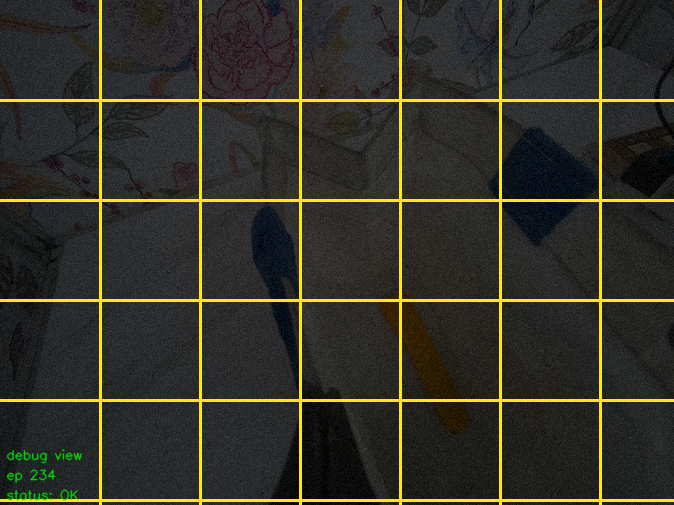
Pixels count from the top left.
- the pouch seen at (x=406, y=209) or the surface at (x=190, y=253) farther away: The surface at (x=190, y=253)
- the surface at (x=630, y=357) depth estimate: 13.1cm
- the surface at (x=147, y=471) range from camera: 28.6cm
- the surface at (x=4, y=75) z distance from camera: 31.9cm
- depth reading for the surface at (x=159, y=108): 40.9cm
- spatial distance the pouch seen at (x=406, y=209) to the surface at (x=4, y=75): 49.7cm
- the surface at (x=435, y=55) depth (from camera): 52.5cm
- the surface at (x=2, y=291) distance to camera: 41.2cm
